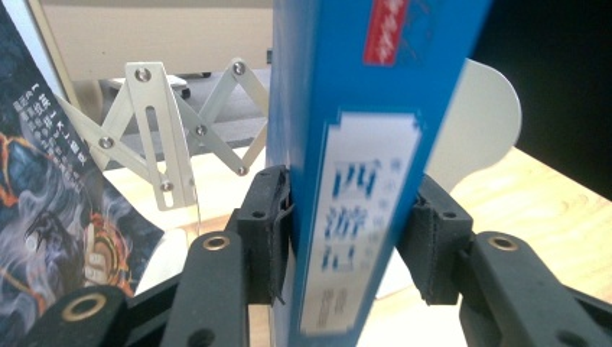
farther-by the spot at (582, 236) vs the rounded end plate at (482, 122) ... 11.2 cm
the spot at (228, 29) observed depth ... 128.7 cm
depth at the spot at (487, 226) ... 33.8 cm
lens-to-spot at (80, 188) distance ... 20.2 cm
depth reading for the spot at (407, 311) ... 25.0 cm
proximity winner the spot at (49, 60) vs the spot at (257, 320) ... the spot at (257, 320)
